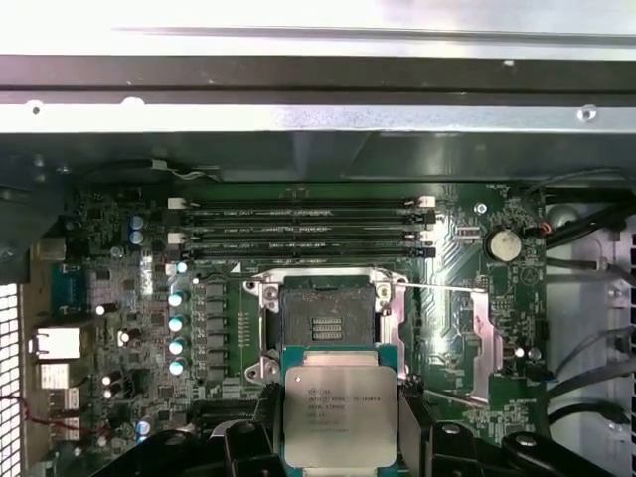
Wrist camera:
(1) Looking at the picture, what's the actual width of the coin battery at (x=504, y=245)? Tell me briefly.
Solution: Approximately 0.023 meters.
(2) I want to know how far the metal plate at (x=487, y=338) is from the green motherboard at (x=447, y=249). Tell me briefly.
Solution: 0.069 meters or so.
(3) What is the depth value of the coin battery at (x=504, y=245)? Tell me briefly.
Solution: About 0.248 meters.
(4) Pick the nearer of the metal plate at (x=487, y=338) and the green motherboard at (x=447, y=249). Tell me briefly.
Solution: The metal plate, I think.
